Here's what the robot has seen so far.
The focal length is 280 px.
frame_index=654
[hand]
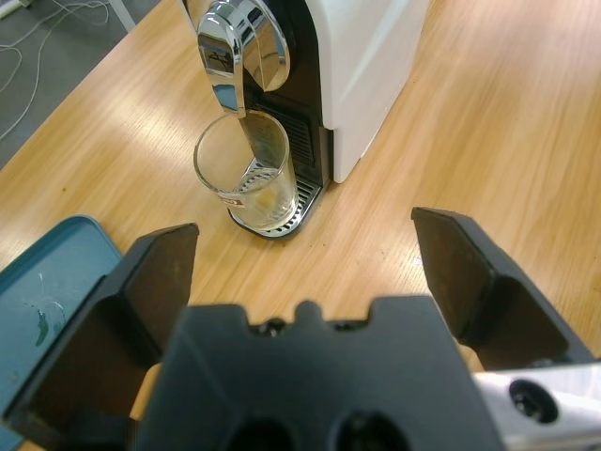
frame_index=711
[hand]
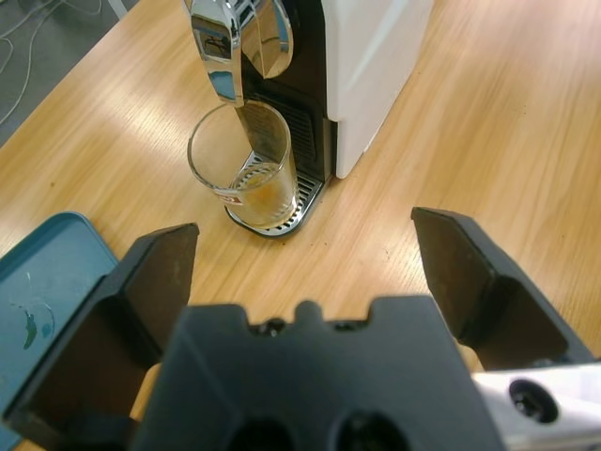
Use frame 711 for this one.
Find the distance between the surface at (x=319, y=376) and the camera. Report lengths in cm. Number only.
4.7

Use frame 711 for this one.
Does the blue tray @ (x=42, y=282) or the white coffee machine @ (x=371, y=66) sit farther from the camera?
blue tray

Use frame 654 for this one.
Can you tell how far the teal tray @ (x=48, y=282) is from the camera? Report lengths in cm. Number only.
30.3

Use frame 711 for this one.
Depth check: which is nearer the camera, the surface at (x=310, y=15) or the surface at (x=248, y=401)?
surface at (x=248, y=401)

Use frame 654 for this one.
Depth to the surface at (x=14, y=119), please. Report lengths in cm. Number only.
143.9

